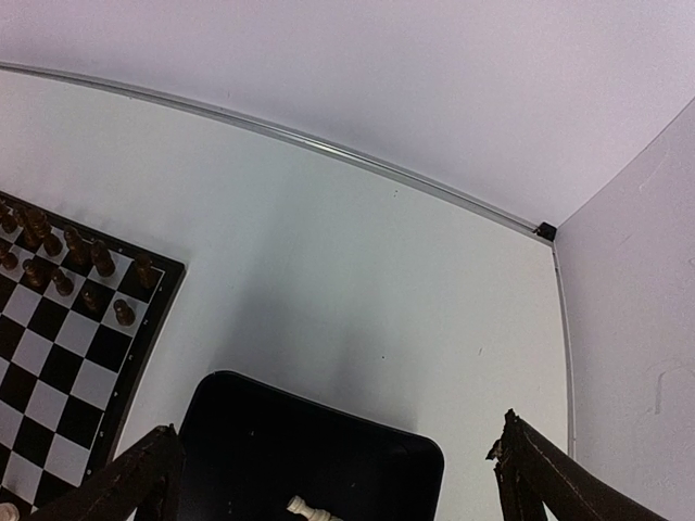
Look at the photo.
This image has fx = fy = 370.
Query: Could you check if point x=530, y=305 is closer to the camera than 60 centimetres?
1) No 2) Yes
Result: 2
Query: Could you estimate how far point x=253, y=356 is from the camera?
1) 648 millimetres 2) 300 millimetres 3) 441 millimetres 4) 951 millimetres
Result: 2
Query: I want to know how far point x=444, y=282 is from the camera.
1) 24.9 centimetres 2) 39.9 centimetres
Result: 2
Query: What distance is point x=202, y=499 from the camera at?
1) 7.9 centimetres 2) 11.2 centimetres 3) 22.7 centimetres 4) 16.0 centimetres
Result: 3
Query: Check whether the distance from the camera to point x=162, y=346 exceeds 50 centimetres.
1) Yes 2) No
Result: 2
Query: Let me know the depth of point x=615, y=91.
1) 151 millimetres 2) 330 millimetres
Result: 2
